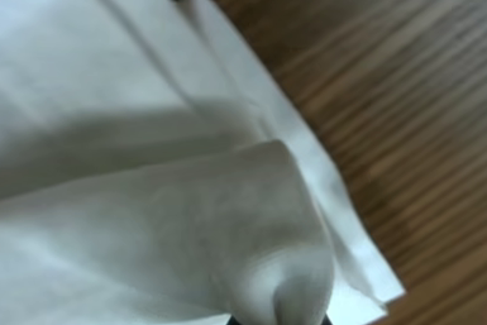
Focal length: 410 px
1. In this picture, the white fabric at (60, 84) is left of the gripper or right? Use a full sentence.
In the photo, the white fabric at (60, 84) is found to the left of the gripper.
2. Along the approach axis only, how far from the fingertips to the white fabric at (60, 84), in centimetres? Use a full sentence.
Along the tool axis, the white fabric at (60, 84) sits beyond the tool tip by 1.8 centimetres.
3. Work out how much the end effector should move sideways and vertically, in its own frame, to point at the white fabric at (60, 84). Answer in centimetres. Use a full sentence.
To line the gripper up with the white fabric at (60, 84) in its own frame, it should move 5.1 centimetres to the left and 4.6 centimetres up.
